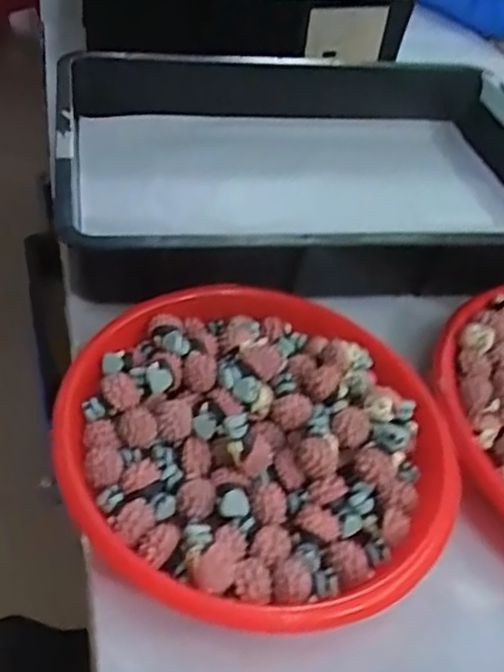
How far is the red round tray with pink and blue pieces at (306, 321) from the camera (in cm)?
33.5
